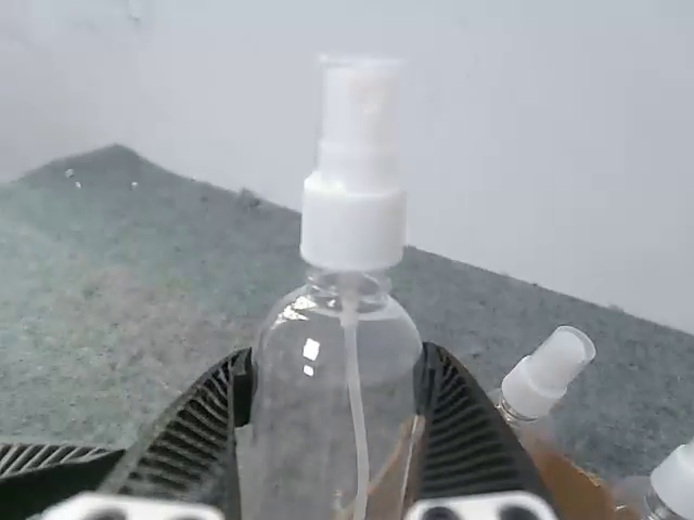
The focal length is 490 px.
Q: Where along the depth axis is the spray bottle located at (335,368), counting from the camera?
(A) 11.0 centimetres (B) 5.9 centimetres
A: (A) 11.0 centimetres
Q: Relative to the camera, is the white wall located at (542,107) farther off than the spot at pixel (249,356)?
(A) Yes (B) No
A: (A) Yes
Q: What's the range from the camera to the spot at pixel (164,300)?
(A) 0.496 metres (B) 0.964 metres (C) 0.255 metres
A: (A) 0.496 metres
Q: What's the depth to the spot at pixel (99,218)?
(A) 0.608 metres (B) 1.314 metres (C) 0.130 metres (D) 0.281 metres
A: (A) 0.608 metres
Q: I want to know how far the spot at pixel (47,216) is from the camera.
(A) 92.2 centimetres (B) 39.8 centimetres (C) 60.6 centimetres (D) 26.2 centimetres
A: (C) 60.6 centimetres
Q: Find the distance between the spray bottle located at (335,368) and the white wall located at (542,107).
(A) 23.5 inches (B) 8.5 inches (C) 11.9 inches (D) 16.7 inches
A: (D) 16.7 inches
